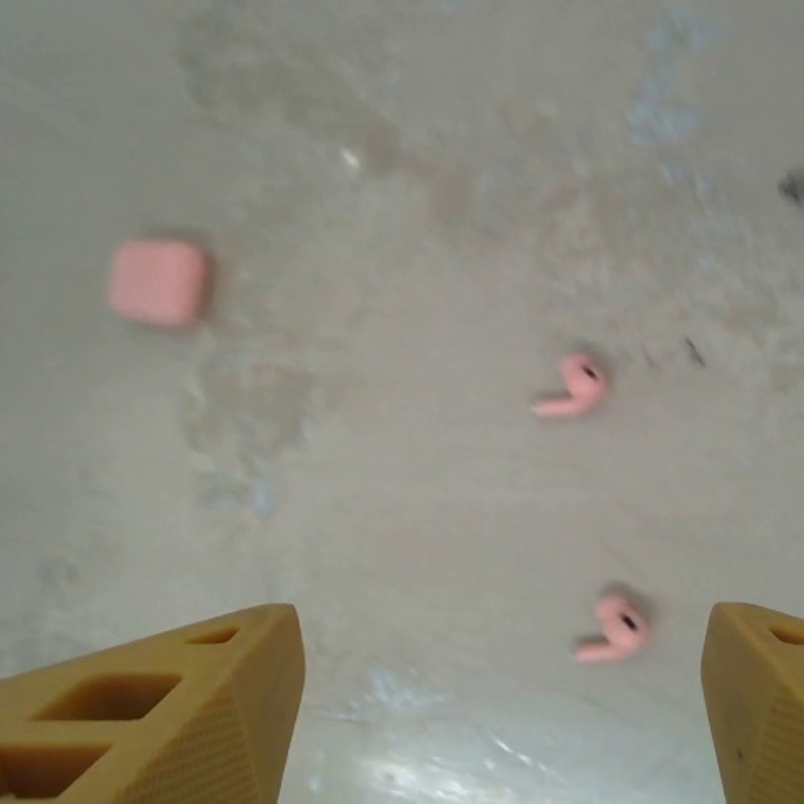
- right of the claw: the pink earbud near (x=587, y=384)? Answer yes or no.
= Yes
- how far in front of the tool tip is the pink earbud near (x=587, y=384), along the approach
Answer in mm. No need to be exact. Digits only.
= 164
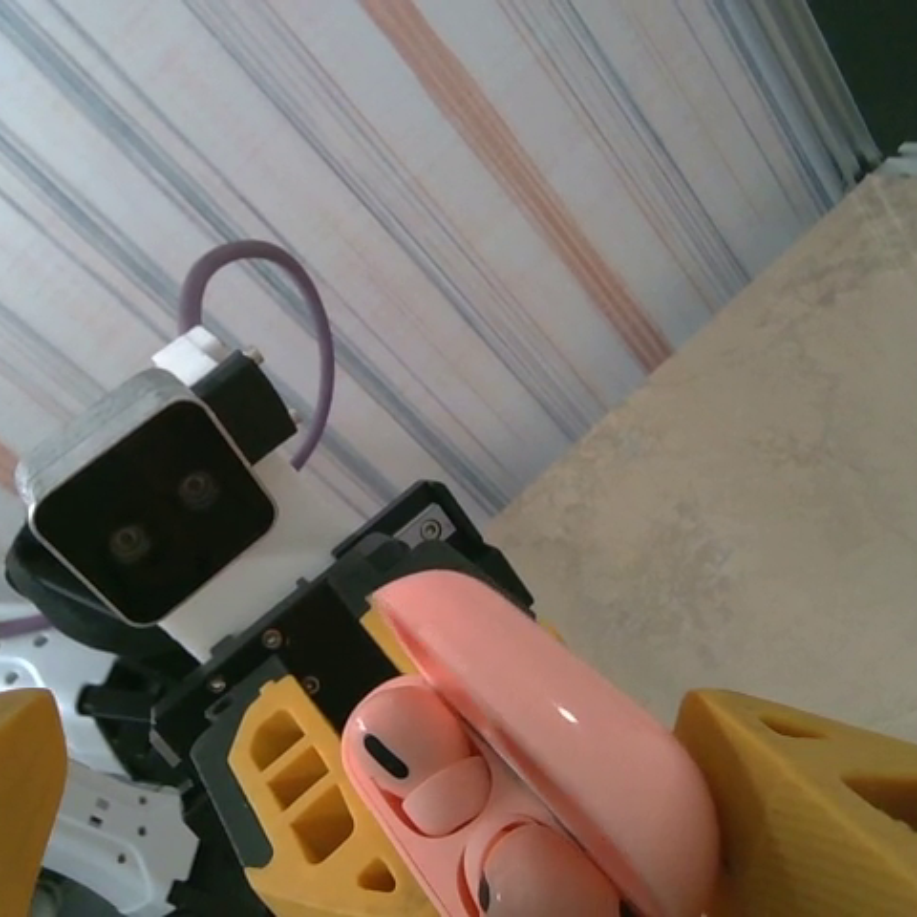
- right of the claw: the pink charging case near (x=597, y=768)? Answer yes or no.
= Yes
